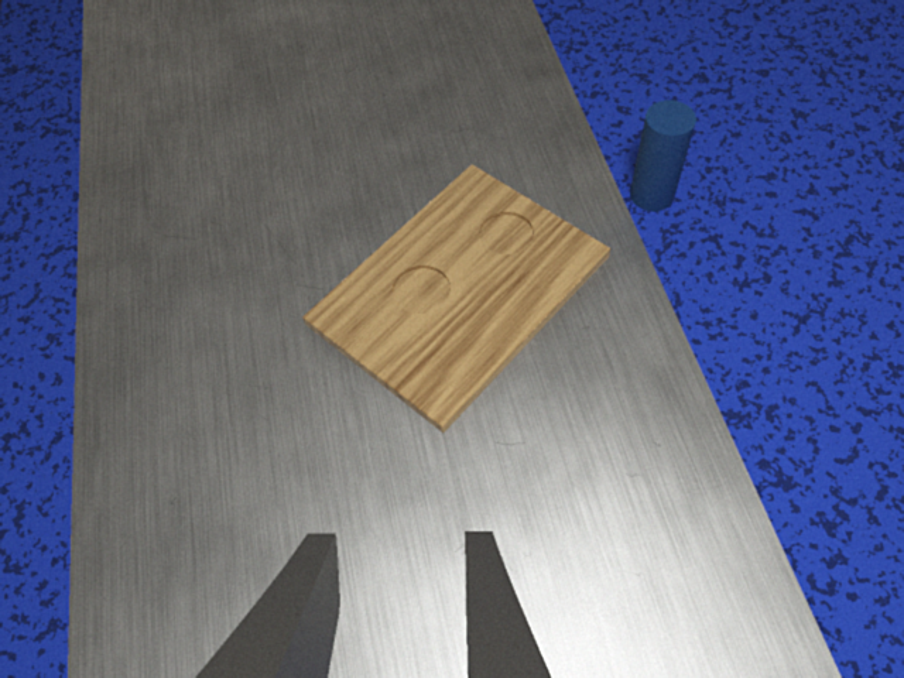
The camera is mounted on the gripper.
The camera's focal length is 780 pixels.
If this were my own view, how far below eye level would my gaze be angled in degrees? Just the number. 59
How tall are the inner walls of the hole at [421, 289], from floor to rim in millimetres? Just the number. 3
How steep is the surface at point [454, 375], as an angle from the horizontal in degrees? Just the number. 0
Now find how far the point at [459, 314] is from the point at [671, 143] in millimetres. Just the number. 151
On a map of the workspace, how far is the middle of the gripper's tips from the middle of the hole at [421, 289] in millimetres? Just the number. 221
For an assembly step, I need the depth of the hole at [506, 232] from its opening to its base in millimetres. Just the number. 3
